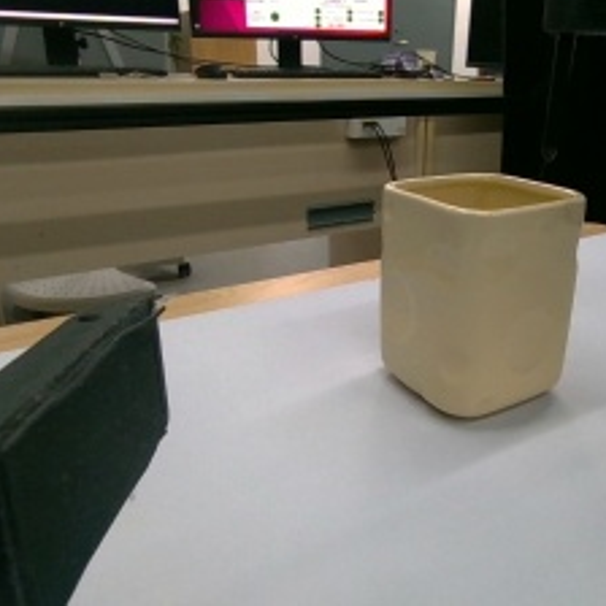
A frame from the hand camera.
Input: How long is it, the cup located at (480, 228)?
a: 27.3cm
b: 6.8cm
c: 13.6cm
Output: c: 13.6cm
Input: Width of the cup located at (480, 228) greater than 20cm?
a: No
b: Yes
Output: a: No
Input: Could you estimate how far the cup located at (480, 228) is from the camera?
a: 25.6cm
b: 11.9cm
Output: a: 25.6cm
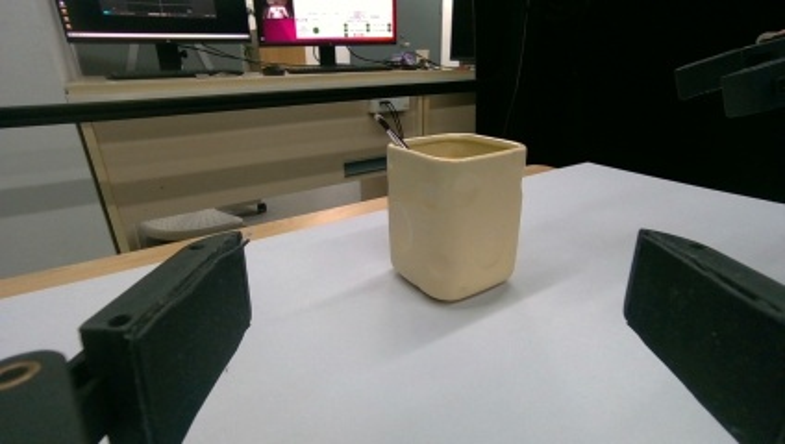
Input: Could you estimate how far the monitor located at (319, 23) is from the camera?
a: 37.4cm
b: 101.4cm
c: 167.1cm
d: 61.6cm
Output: c: 167.1cm
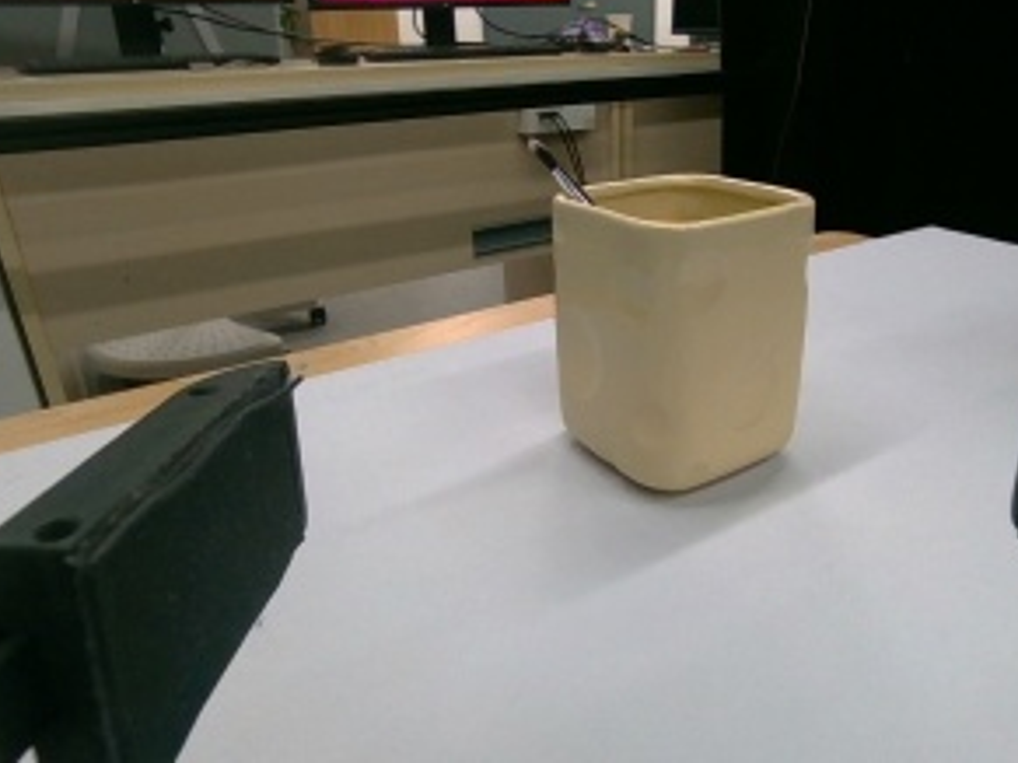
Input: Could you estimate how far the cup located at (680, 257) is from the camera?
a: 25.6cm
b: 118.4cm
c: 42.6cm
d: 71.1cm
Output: a: 25.6cm
